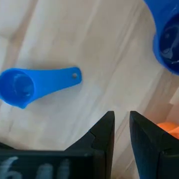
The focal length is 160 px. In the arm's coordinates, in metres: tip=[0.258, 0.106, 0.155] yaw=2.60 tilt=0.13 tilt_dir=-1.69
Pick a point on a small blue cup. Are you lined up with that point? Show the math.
Small blue cup: pixel (24, 86)
Going straight down, the gripper lands at: (120, 79)
Gap right in the picture: about -0.165 m
Gap up in the picture: about -0.011 m
Picture right, in the arm's axes = (cos(yaw), sin(yaw)) = (cos(2.60), sin(2.60)) = (-0.857, 0.516)
Picture up, in the arm's axes = (-sin(yaw), cos(yaw)) = (-0.516, -0.857)
Move = gap right * picture right + gap up * picture up = -0.165 * (-0.857, 0.516) + (-0.011) * (-0.516, -0.857) = (0.147, -0.076) m
Target = tip + move = (0.258, 0.106) + (0.147, -0.076) = (0.405, 0.030) m
Distance to move = sqrt(0.147^2 + (-0.076)^2) = 0.165 m
Lined up (within 0.02 m)? 0.165 >= 0.02, so no
